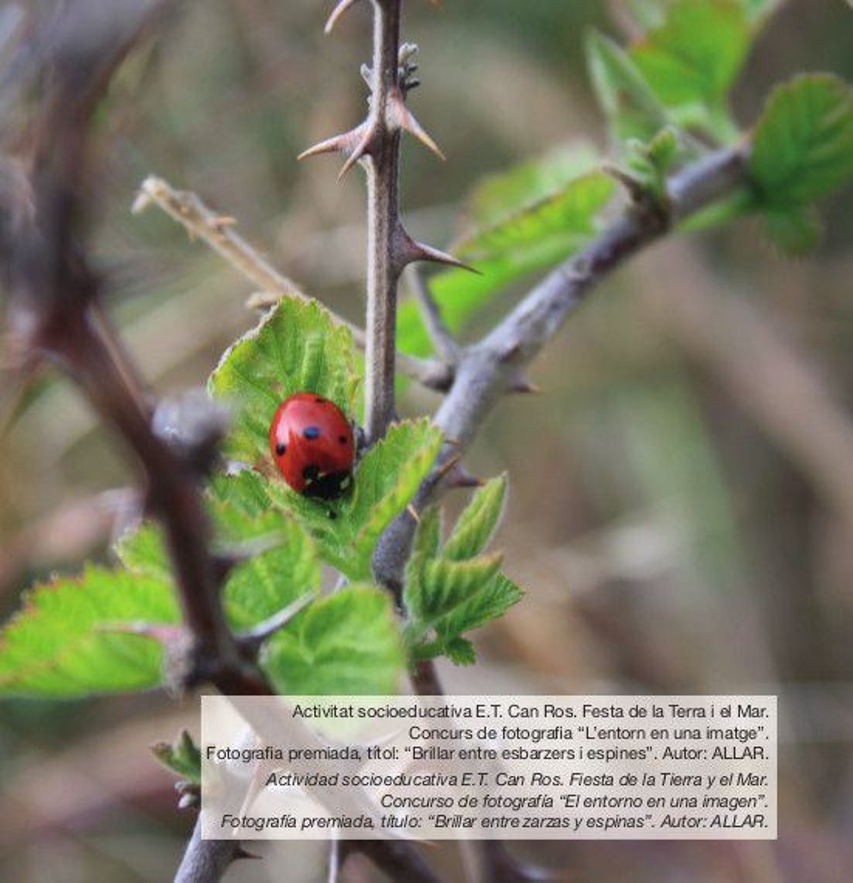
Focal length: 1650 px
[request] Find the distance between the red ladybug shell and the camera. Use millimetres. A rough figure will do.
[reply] 95
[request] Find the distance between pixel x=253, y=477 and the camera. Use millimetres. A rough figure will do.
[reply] 102
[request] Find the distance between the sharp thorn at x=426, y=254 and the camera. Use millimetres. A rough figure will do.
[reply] 102
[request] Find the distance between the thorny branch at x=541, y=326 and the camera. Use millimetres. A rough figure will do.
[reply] 129
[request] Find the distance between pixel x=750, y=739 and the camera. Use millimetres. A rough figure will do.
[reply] 132
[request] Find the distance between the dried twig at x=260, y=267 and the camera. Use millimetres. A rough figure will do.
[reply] 125
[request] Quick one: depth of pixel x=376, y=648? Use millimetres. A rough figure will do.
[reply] 88
